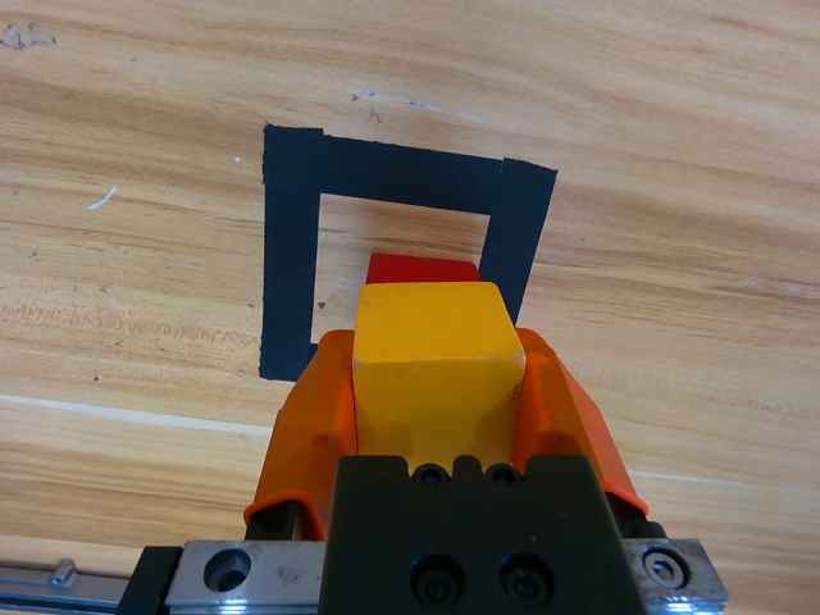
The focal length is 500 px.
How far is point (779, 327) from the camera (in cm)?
20.3
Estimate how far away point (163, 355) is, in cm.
21.1
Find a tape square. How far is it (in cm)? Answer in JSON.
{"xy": [288, 244], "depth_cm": 18.9}
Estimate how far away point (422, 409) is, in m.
0.12
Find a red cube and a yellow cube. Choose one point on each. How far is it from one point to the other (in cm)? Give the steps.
Red cube: at (422, 269), depth: about 18.3 cm
Yellow cube: at (436, 364), depth: about 11.6 cm
Offset in the image plane: about 2.8 cm
Depth offset = 18.3 - 11.6 = 6.7 cm
Distance = sqrt(offset in the image plane^2 + depth offset^2) = sqrt(2.8^2 + 6.7^2) = 7.3 cm
